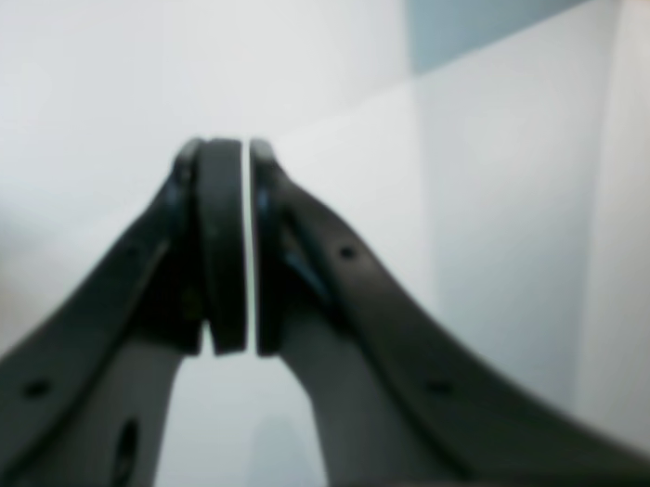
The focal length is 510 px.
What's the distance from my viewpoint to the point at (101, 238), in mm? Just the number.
202
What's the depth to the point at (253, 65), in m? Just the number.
0.248
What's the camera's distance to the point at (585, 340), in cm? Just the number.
28.3
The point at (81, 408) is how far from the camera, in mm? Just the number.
54
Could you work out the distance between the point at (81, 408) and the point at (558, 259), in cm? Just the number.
27.8
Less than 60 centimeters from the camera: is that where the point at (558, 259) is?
Yes.
